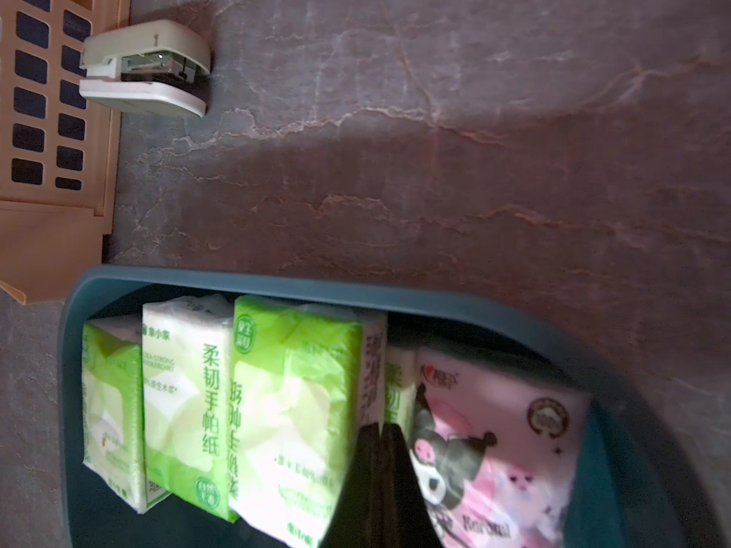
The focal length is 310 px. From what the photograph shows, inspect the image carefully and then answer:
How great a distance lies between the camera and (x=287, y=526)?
3.92 inches

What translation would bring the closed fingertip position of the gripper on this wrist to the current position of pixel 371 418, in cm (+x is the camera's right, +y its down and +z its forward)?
(-0.2, -0.6, 0.3)

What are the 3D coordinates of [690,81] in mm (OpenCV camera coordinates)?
(104, -57, 92)

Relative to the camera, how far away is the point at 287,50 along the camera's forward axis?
167mm

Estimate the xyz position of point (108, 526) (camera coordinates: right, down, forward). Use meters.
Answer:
(-0.136, 0.125, 0.172)

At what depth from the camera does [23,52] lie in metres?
0.20

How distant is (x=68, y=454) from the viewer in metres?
0.16

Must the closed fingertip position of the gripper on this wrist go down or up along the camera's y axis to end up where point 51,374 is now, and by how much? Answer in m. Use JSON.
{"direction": "down", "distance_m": 0.046}

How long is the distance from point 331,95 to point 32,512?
538 millimetres

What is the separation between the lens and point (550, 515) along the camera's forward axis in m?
0.09

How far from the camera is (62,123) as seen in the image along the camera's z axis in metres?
0.22

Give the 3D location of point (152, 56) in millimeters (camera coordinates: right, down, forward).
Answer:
(-122, -117, 180)

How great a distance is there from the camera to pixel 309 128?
0.534ft

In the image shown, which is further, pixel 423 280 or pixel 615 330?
pixel 423 280

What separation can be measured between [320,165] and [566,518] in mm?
163

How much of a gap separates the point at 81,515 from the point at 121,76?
239 millimetres

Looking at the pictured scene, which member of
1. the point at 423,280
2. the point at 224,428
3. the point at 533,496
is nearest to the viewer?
the point at 533,496

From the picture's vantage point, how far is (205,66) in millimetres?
187

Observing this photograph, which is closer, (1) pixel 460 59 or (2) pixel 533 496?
(2) pixel 533 496

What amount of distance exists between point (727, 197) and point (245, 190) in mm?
209

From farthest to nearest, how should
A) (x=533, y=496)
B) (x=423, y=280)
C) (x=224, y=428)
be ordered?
(x=423, y=280)
(x=224, y=428)
(x=533, y=496)

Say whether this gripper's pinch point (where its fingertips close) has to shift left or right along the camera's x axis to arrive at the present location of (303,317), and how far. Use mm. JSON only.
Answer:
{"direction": "left", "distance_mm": 23}

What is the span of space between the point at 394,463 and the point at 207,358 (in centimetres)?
7.8

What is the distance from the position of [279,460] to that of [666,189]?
150 millimetres

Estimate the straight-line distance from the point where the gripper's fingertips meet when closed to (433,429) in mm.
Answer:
21

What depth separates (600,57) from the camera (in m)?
0.10
